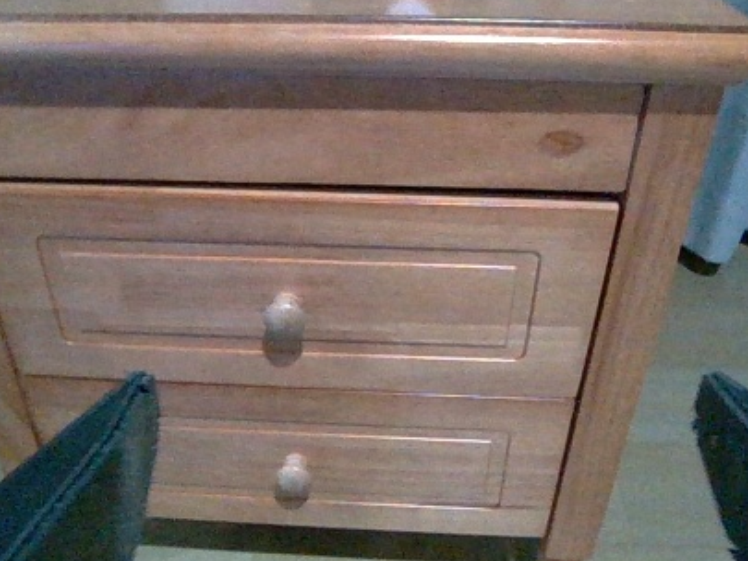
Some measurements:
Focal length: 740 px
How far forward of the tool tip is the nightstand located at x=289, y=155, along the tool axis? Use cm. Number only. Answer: 29.2
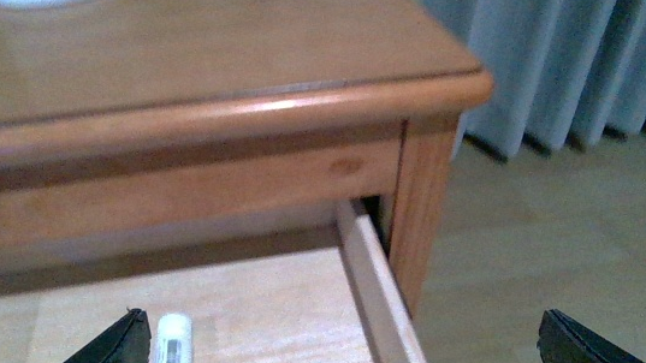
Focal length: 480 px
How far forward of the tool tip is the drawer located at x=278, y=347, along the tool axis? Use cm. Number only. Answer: 20.4
